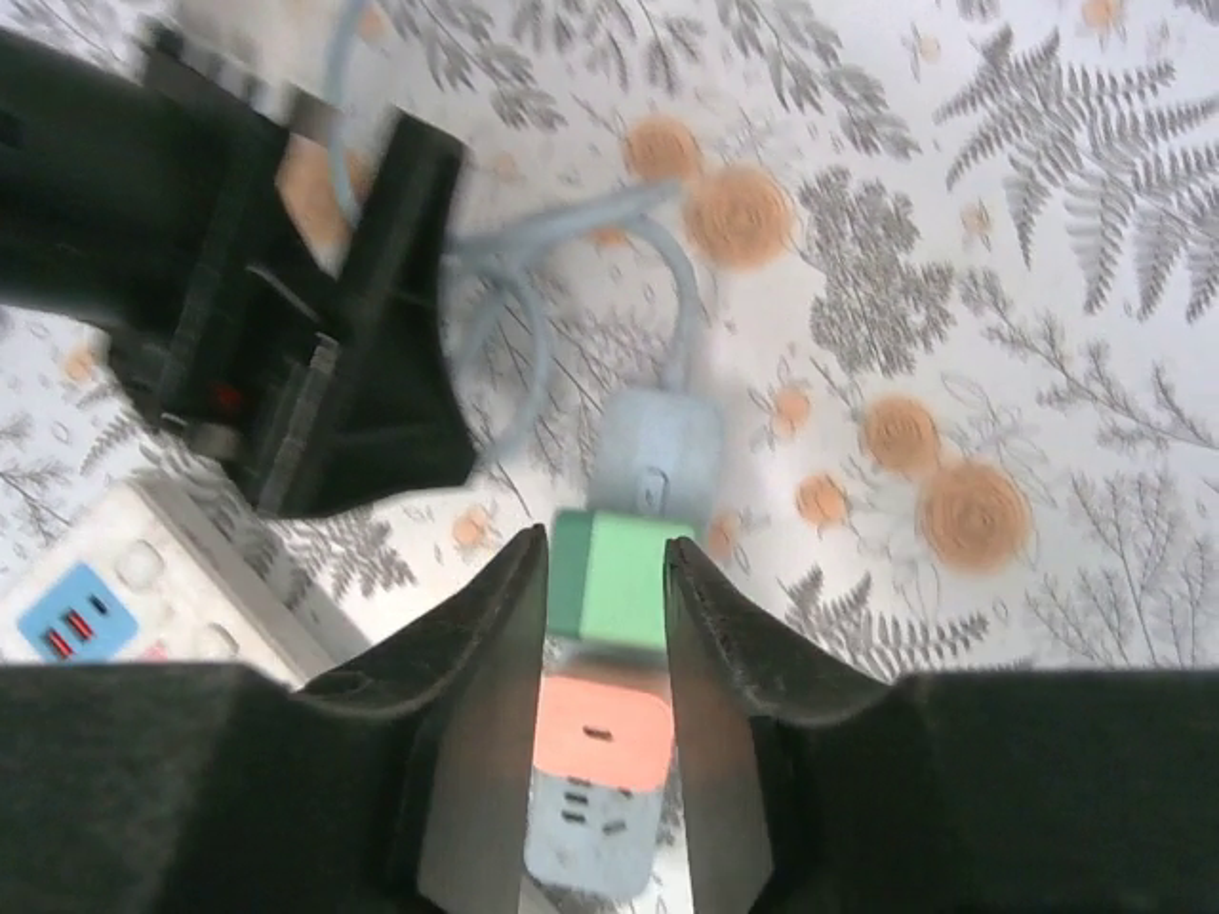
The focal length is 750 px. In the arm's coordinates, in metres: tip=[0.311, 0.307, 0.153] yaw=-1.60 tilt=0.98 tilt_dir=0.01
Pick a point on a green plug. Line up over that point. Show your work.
Green plug: at (610, 581)
Going straight down, the gripper lands at: (627, 546)
Gap right in the image ≈ -0.005 m
Gap up in the image ≈ -0.011 m
Image right, in the arm's axes = (cos(yaw), sin(yaw)) = (cos(-1.60), sin(-1.60)) = (-0.029, -1.000)
Image up, in the arm's axes = (-sin(yaw), cos(yaw)) = (1.000, -0.029)
Move = gap right × image right + gap up × image up = -0.005 × (-0.029, -1.000) + (-0.011) × (1.000, -0.029) = (-0.011, 0.005) m
Goal = tip + move = (0.311, 0.307) + (-0.011, 0.005) = (0.300, 0.312) m
Length of the move = √((-0.011)² + 0.005²) = 0.012 m
Lined up already (within 0.02 m)? 0.012 < 0.02, so yes
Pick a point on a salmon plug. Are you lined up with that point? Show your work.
Salmon plug: at (600, 715)
Going straight down, the gripper lands at: (627, 546)
Gap right in the image ≈ -0.007 m
Gap up in the image ≈ -0.047 m
Image right, in the arm's axes = (cos(yaw), sin(yaw)) = (cos(-1.60), sin(-1.60)) = (-0.029, -1.000)
Image up, in the arm's axes = (-sin(yaw), cos(yaw)) = (1.000, -0.029)
Move = gap right × image right + gap up × image up = -0.007 × (-0.029, -1.000) + (-0.047) × (1.000, -0.029) = (-0.047, 0.008) m
Goal = tip + move = (0.311, 0.307) + (-0.047, 0.008) = (0.264, 0.315) m
Length of the move = √((-0.047)² + 0.008²) = 0.048 m
Lined up (within 0.02 m)? 0.048 ≥ 0.02, so no
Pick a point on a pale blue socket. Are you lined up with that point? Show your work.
Pale blue socket: at (658, 454)
Going straight down, the gripper lands at: (627, 546)
Gap right in the image ≈ 0.010 m
Gap up in the image ≈ 0.032 m
Image right, in the arm's axes = (cos(yaw), sin(yaw)) = (cos(-1.60), sin(-1.60)) = (-0.029, -1.000)
Image up, in the arm's axes = (-sin(yaw), cos(yaw)) = (1.000, -0.029)
Move = gap right × image right + gap up × image up = 0.010 × (-0.029, -1.000) + 0.032 × (1.000, -0.029) = (0.032, -0.011) m
Goal = tip + move = (0.311, 0.307) + (0.032, -0.011) = (0.343, 0.296) m
Length of the move = √(0.032² + (-0.011)²) = 0.034 m
Lined up (within 0.02 m)? 0.034 ≥ 0.02, so no
